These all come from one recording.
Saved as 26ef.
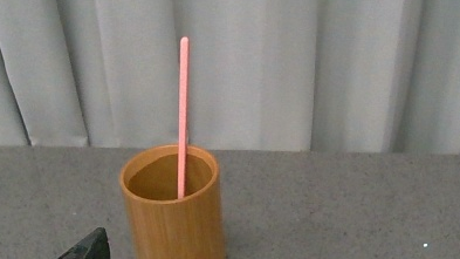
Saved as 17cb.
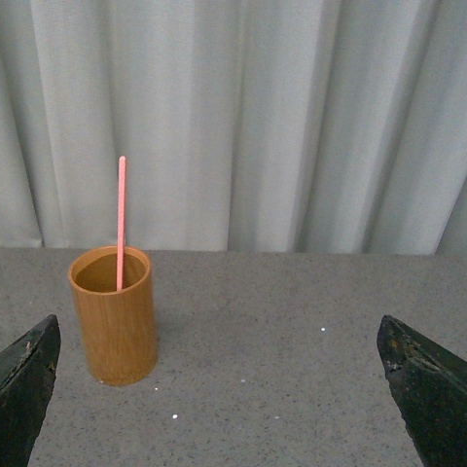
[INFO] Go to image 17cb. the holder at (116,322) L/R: left
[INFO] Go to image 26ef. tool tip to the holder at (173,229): 27.7 cm
